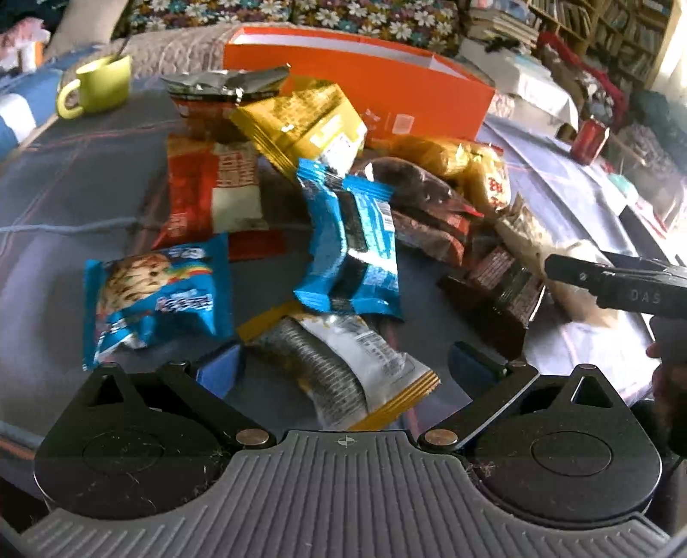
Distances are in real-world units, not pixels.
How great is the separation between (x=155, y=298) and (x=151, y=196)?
4.91 inches

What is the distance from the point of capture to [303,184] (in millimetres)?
180

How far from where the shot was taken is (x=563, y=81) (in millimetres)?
1128

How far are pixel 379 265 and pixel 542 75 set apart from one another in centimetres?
133.2

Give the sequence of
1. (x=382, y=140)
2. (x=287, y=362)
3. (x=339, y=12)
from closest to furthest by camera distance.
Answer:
1. (x=287, y=362)
2. (x=382, y=140)
3. (x=339, y=12)

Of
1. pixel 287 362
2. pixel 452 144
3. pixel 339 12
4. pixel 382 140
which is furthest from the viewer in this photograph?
pixel 339 12

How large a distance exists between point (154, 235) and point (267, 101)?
11.8 cm

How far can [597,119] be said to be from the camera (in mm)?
1213

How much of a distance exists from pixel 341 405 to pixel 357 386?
1.1 centimetres

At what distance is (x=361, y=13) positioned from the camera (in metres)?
1.032

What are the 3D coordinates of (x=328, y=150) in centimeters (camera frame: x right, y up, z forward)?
(-1.4, 7.7, 19.8)

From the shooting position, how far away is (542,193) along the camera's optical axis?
0.374 meters

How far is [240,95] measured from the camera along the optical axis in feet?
0.625

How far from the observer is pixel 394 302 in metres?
0.184

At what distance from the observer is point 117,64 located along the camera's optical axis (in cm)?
28.1

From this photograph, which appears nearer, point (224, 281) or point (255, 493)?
point (255, 493)

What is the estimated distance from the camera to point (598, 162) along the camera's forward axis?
1082 millimetres

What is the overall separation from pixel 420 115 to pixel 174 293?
0.286m

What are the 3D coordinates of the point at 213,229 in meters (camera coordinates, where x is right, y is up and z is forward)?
(-0.083, 0.025, 0.181)

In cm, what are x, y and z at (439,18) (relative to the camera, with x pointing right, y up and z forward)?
(40.0, 113.9, 108.2)

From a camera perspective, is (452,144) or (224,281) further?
(452,144)

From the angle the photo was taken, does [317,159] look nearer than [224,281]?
No

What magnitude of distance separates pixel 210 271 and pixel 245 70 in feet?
0.647
